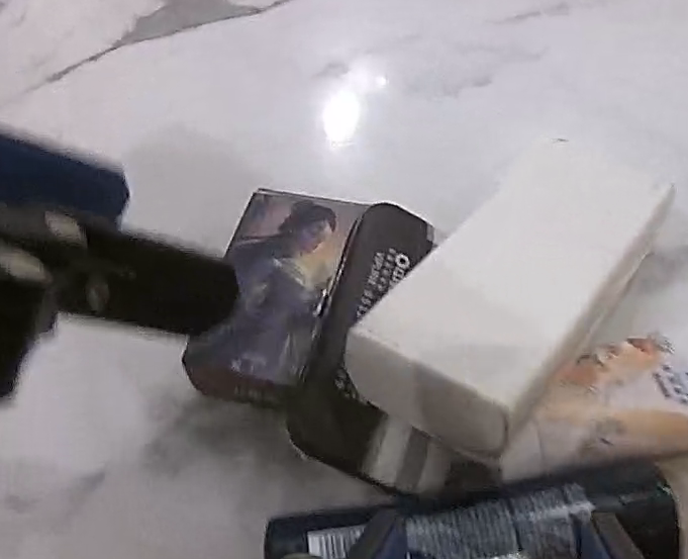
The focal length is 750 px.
Operator: Checking: how far is the surface at 601,241 from the surface at 294,348 in cm?
Robot: Roughly 12 centimetres.
Operator: Checking: how far is the surface at 430,511 from the surface at 296,158 in cm?
Robot: Roughly 20 centimetres.
Operator: Checking: how far is the surface at 504,169 from the surface at 617,59 in cm?
Robot: Roughly 12 centimetres.
Operator: How far off is the surface at 617,59 from whoever took this picture in cm?
Robot: I'd estimate 40 centimetres.
Operator: From the camera's point of view, is the surface at 294,348 more than 58 centimetres away? Write 1 for yes and 0 for no.
Robot: 0
Operator: What's the distance to the surface at 430,511 from the camera position in cm?
Robot: That's 23 centimetres.
Operator: What's the distance to the surface at 296,158 from the camera position in cm?
Robot: Around 37 centimetres.
Operator: camera to the surface at 212,239 longer than camera to the surface at 601,241? Write 1 for yes and 0 for no.
Robot: 1
